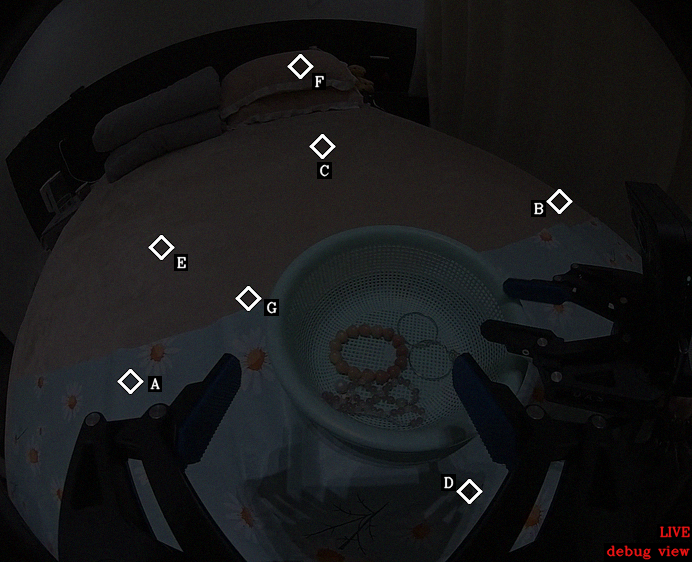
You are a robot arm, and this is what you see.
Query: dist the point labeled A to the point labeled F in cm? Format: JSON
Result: {"result_cm": 131.9}
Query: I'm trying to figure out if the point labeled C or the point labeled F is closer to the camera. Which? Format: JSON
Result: {"result": "point labeled C"}
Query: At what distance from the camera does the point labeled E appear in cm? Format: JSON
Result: {"result_cm": 37.7}
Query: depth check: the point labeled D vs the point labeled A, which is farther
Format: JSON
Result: {"result": "point labeled A"}
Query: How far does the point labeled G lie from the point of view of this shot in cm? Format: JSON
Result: {"result_cm": 29.1}
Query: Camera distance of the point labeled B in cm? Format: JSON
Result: {"result_cm": 49.5}
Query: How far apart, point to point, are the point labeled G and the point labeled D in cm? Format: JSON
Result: {"result_cm": 29.8}
